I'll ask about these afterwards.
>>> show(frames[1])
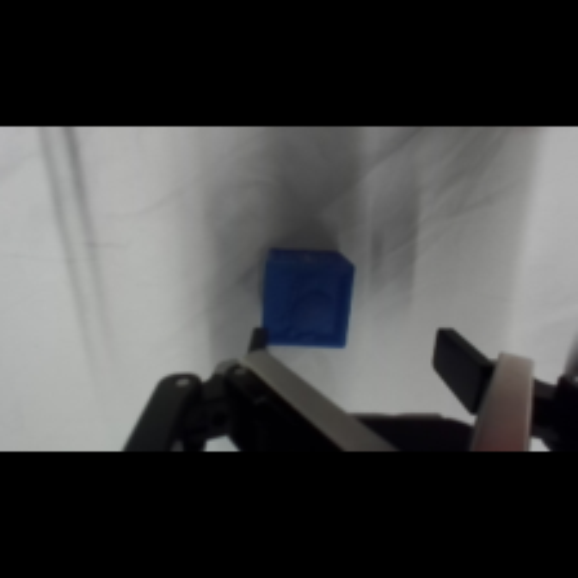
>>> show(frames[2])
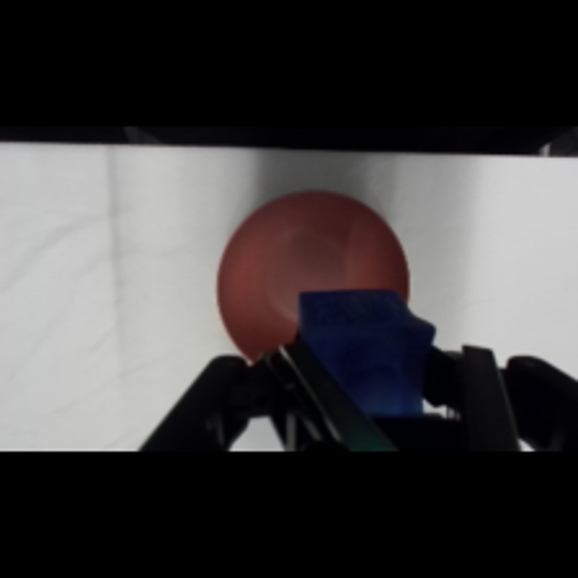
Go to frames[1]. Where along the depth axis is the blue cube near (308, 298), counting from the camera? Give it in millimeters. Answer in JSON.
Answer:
{"answer_mm": 195}
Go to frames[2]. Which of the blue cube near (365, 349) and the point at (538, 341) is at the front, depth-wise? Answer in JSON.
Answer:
{"answer": "blue cube near (365, 349)"}
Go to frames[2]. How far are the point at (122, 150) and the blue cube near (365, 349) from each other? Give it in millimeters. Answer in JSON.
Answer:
{"answer_mm": 323}
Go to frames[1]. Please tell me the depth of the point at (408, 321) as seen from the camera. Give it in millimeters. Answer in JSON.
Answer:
{"answer_mm": 254}
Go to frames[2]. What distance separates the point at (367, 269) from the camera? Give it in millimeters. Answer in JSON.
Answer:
{"answer_mm": 335}
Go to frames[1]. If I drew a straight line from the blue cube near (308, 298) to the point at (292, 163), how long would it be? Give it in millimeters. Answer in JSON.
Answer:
{"answer_mm": 98}
